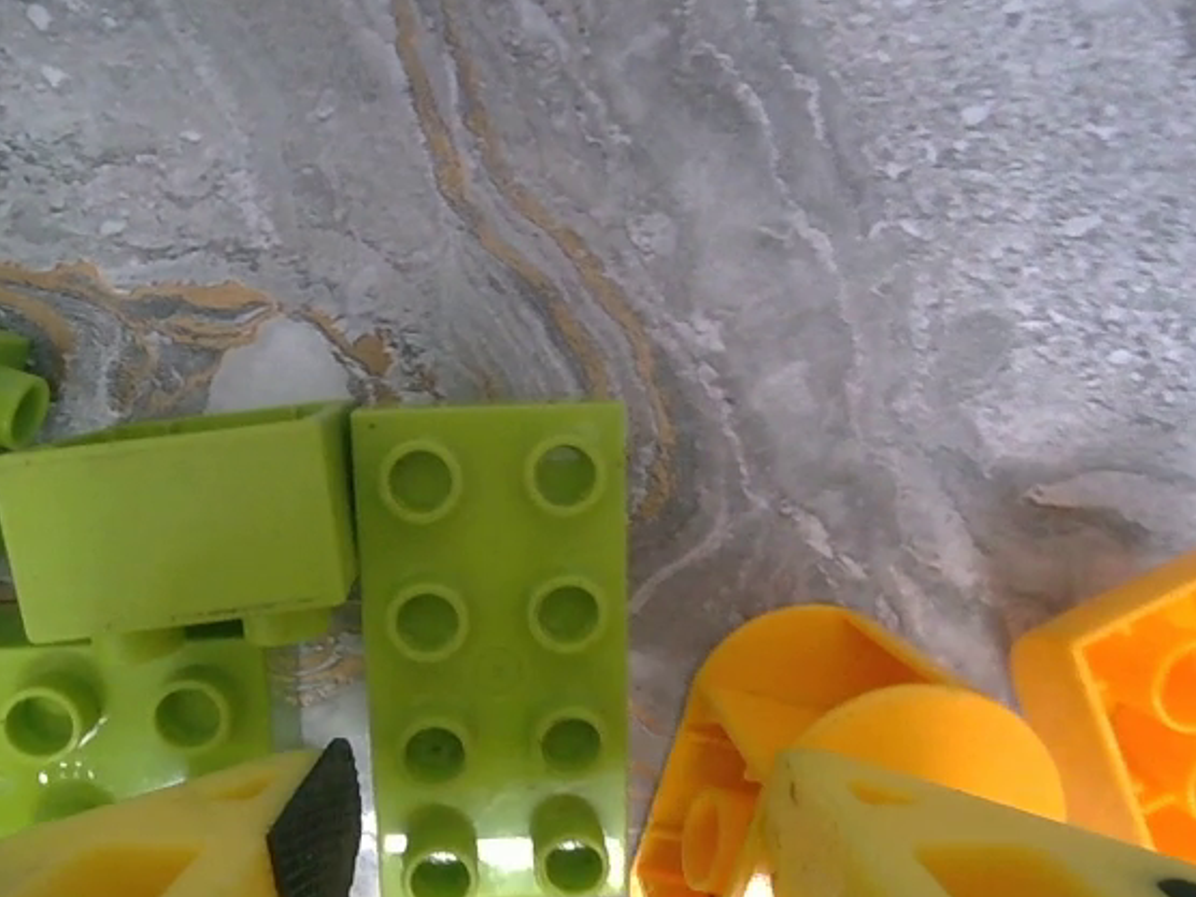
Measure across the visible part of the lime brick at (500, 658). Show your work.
True size: about 3.1 cm
Opposite edges: (367, 663), (627, 654)
Size in the image = sqrt((627 - 367)^2 + (663 - 654)^2) = 260 px
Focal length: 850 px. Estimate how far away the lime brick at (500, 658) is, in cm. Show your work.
Depth = focal length * true size / size in the image = 850 * 3.1 / 260 = 10.1 cm
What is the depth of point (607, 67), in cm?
11.1
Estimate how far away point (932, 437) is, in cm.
12.3
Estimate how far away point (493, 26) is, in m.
0.108
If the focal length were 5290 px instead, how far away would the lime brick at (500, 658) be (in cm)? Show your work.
Depth = focal length * true size / size in the image = 5290 * 3.1 / 260 = 63.1 cm
